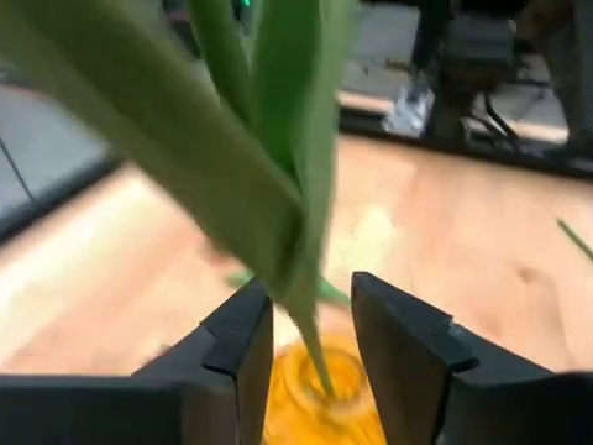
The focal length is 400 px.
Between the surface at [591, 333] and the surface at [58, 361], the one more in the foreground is the surface at [58, 361].
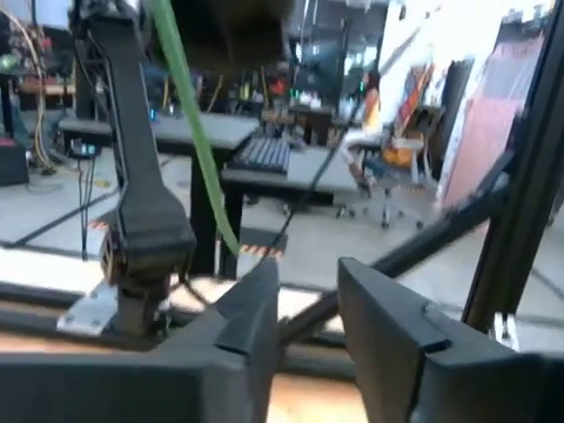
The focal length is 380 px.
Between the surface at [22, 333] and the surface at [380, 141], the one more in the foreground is the surface at [22, 333].
